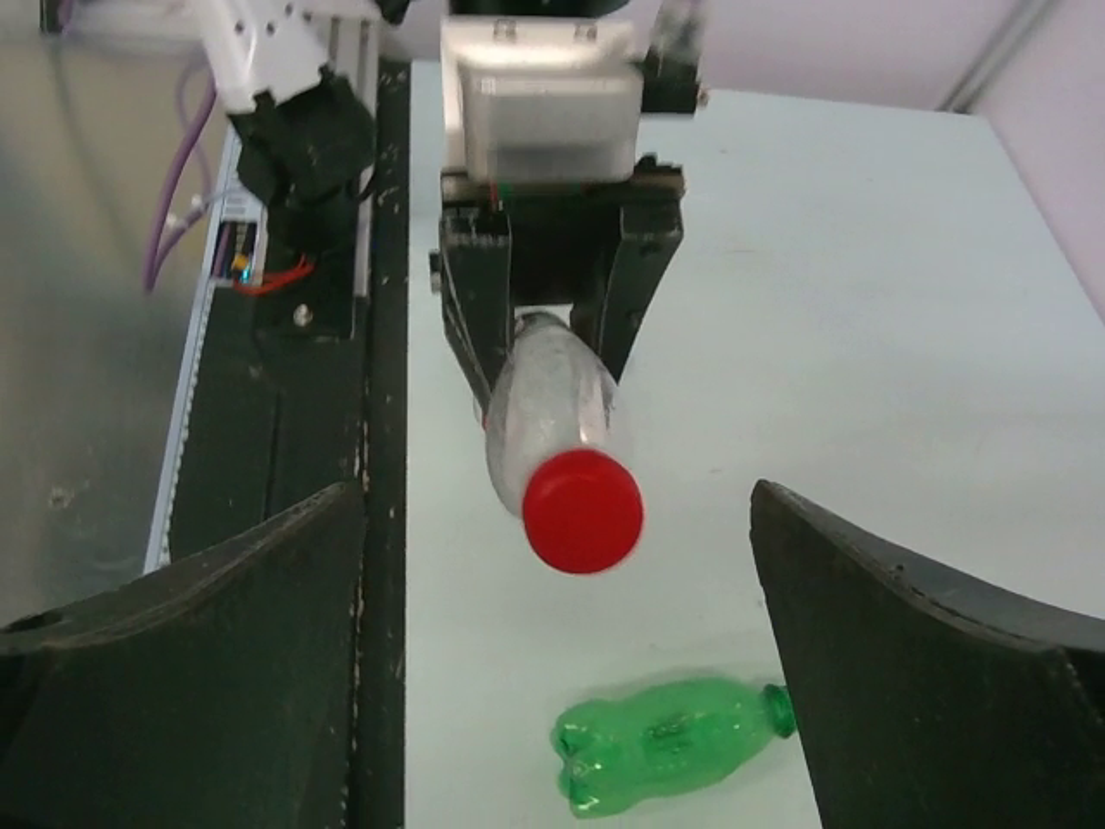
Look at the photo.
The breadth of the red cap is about 3 centimetres.
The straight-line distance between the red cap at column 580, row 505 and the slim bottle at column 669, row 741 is 27 centimetres.
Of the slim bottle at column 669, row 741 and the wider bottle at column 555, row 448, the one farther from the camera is the slim bottle.
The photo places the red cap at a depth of 18 centimetres.
